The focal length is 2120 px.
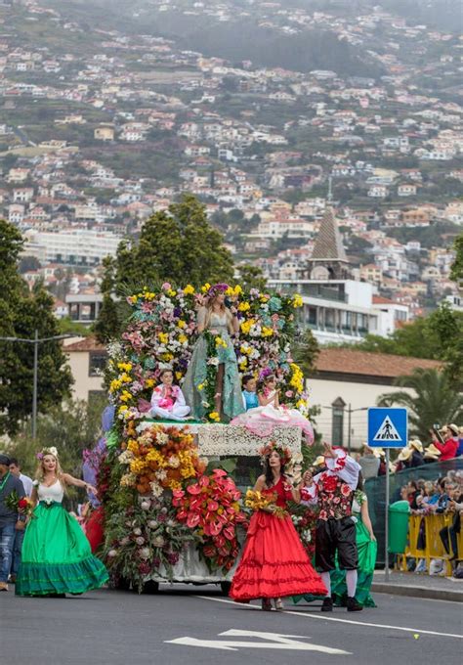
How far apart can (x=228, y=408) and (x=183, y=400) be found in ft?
1.76

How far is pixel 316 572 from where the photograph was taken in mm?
21719

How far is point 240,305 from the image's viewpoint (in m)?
25.9

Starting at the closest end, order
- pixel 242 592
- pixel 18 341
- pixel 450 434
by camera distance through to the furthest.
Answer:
pixel 242 592
pixel 450 434
pixel 18 341

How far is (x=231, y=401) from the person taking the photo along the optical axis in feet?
81.0

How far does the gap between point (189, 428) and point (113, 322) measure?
45820 mm

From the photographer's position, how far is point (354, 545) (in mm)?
21578

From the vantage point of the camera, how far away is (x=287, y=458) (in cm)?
2200

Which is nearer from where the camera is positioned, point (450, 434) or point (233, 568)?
point (233, 568)

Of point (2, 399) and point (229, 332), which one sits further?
point (2, 399)

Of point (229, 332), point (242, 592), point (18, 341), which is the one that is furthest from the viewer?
point (18, 341)

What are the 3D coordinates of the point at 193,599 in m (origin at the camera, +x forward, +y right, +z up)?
(22.39, -0.40, -2.82)

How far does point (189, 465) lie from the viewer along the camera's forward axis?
23.7 metres

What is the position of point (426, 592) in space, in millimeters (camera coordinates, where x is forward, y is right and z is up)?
(26188, 2407, -3203)

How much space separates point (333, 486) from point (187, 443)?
2657mm

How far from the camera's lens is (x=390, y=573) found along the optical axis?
1240 inches

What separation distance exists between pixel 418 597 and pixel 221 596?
3513 mm

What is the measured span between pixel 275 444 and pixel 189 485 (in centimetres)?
198

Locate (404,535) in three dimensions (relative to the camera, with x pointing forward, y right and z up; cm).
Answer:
(3177, 260, -304)

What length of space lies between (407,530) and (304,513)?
8255mm

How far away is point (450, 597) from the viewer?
2542 centimetres

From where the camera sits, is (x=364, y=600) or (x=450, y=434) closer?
(x=364, y=600)

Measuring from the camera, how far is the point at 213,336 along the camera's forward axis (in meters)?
25.1
